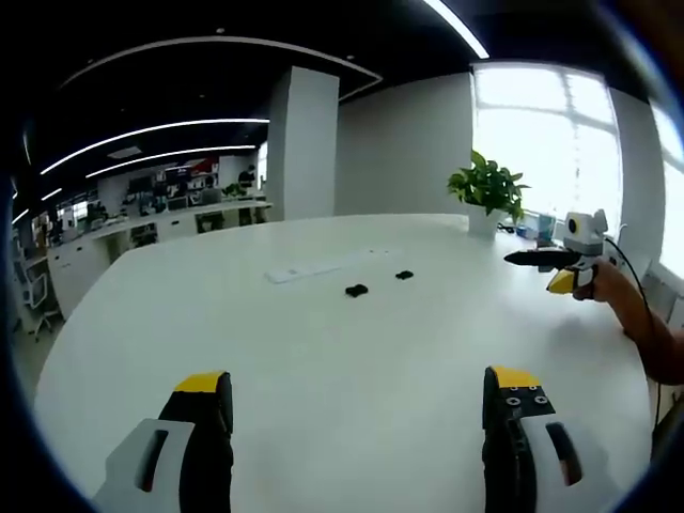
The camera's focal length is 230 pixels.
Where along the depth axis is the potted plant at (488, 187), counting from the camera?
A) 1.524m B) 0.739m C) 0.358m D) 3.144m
B)

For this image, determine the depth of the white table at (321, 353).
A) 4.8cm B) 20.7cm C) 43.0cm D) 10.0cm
B)

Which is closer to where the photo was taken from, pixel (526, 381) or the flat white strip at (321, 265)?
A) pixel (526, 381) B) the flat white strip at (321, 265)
A)

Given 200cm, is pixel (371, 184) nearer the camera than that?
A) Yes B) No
B)

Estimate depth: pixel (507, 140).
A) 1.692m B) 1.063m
A)

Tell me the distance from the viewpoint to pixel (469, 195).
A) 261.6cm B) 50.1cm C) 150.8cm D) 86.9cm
D)

